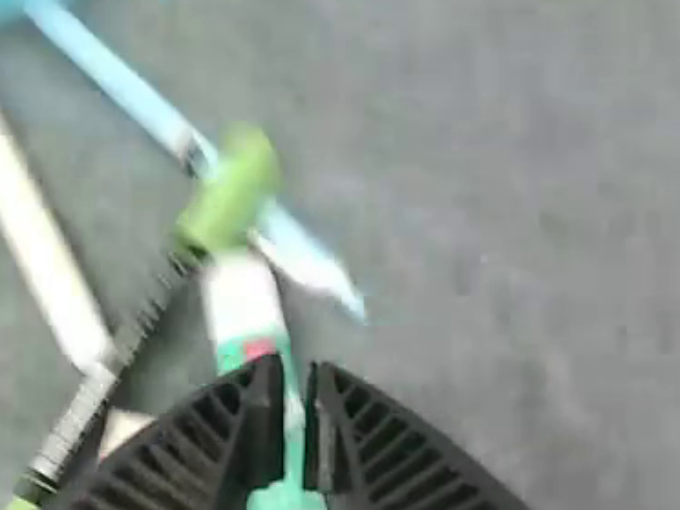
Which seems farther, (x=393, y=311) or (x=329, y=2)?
(x=329, y=2)

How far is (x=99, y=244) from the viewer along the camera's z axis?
22.4 cm

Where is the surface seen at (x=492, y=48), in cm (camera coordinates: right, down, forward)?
(5.5, -7.5, 29.6)

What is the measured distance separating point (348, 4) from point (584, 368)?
0.15 meters

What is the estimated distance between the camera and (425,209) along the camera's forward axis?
0.26 metres

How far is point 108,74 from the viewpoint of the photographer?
0.816 ft

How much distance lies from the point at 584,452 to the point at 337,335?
0.08 meters

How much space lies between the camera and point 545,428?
0.763 ft

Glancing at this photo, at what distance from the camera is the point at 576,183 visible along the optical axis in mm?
278

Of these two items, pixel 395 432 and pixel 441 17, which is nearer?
pixel 395 432

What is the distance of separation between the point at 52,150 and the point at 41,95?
0.02 m

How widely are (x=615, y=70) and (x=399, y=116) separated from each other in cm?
9.3

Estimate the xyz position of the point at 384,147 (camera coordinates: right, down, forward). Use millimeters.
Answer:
(14, -35, 265)

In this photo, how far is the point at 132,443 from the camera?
0.11 m

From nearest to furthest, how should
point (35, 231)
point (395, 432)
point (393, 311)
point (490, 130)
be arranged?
point (395, 432) < point (35, 231) < point (393, 311) < point (490, 130)

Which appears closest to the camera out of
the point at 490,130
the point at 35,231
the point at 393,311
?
the point at 35,231

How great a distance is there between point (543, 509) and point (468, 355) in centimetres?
4.5

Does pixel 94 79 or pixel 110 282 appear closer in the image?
pixel 110 282

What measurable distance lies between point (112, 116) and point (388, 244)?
90 millimetres

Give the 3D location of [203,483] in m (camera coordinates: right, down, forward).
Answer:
(-0.017, 0.028, 0.102)

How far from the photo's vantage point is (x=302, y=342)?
226 mm

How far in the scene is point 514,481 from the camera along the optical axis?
0.22 metres

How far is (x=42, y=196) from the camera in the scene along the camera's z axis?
0.741ft
